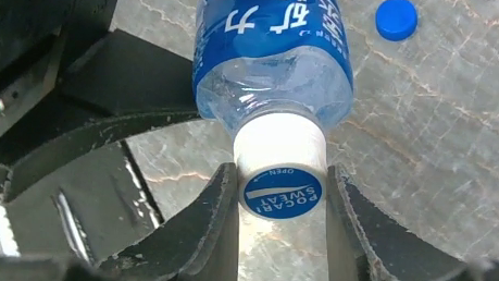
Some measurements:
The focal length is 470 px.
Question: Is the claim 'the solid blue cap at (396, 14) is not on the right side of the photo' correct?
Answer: No.

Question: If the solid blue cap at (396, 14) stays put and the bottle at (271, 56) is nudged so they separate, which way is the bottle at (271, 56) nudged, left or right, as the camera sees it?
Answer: Left.

